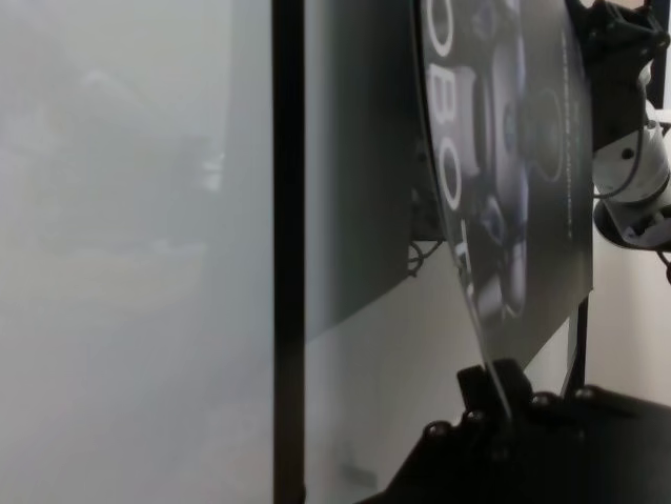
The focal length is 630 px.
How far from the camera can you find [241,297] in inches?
5.54

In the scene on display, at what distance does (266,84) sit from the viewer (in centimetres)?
14.6

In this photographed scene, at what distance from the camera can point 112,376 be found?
110 mm

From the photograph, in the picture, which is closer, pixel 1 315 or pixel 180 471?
pixel 1 315

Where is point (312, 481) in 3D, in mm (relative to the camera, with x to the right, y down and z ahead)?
(-6, 65, 178)

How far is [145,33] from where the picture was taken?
111mm

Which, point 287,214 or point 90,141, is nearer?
point 90,141

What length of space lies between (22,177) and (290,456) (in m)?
0.10

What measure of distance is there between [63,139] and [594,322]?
62.98 inches

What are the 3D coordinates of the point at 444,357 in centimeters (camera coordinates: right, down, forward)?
(5.4, 5.2, 31.2)

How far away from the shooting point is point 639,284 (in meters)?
1.50

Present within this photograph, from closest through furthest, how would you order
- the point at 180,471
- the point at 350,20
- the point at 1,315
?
the point at 1,315, the point at 180,471, the point at 350,20

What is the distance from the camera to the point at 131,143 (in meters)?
0.11

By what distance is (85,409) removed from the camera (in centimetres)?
10.7

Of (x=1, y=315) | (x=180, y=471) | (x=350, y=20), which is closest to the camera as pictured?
(x=1, y=315)

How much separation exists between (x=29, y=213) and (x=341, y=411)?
125 mm

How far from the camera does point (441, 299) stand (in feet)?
0.98

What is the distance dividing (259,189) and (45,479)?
7.2cm

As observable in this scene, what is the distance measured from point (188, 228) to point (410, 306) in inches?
5.84

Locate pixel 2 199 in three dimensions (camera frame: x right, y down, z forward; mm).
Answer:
(-47, -7, 91)

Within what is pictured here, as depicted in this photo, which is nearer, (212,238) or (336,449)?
(212,238)

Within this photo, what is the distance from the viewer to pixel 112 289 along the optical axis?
0.11 meters

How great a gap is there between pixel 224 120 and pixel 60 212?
0.04 meters
